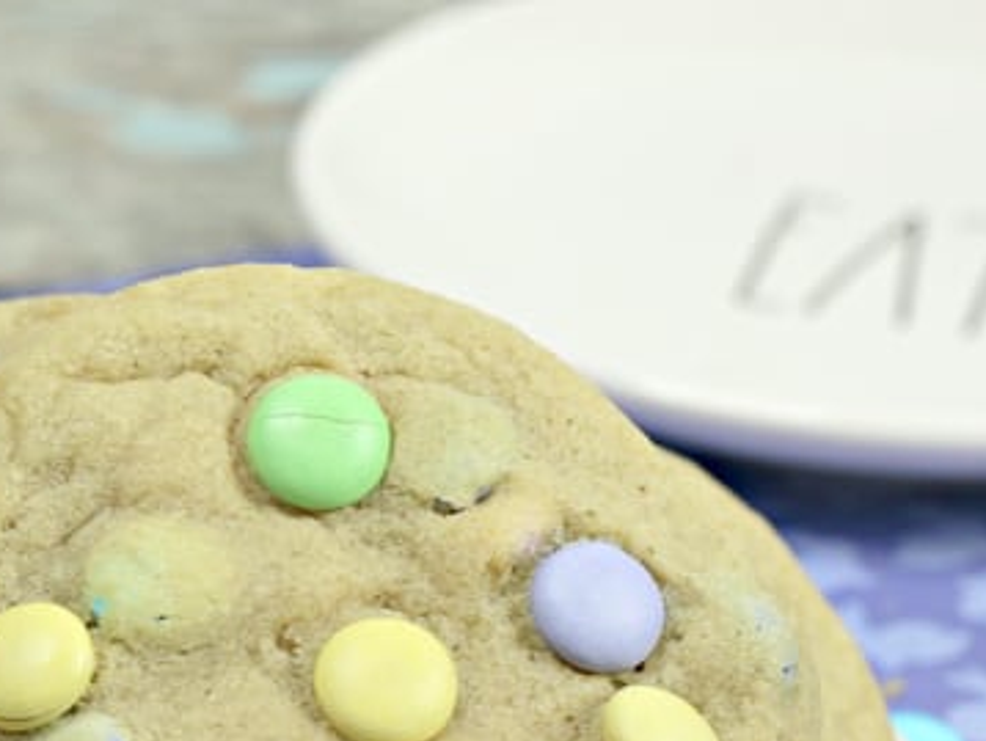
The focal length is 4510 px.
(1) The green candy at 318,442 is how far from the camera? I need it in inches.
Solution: That's 16.5 in.
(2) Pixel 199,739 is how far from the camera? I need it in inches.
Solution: That's 16.3 in.
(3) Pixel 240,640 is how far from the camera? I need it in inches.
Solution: That's 16.4 in.
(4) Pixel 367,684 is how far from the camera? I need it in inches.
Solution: That's 16.2 in.
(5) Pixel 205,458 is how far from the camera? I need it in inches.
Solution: That's 16.6 in.
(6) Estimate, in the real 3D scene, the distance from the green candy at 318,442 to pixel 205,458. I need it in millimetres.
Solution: 11 mm or so.
